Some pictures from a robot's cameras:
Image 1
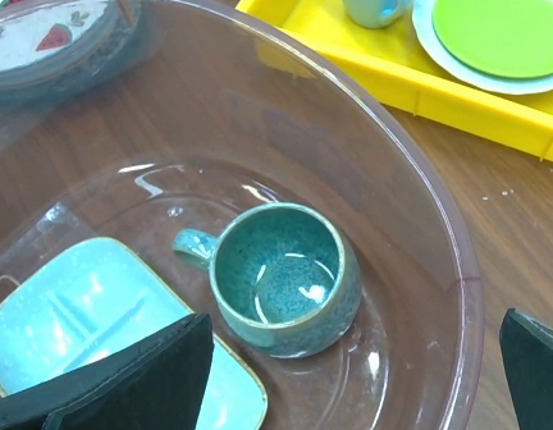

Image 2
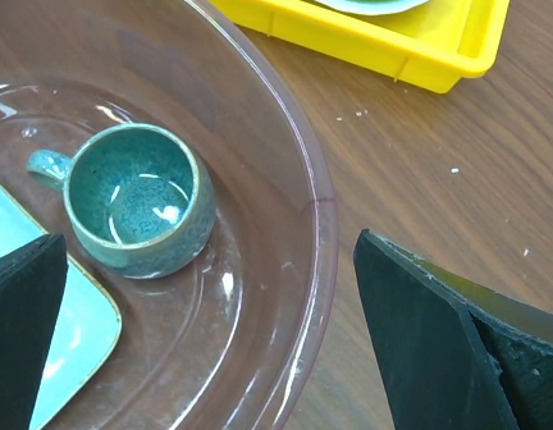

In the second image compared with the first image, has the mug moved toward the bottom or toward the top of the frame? Toward the top.
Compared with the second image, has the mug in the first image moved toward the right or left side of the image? Right.
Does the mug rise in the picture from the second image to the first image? No.
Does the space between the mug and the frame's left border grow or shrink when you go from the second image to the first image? Grow.
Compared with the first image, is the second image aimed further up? No.
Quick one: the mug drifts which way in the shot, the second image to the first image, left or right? Right.
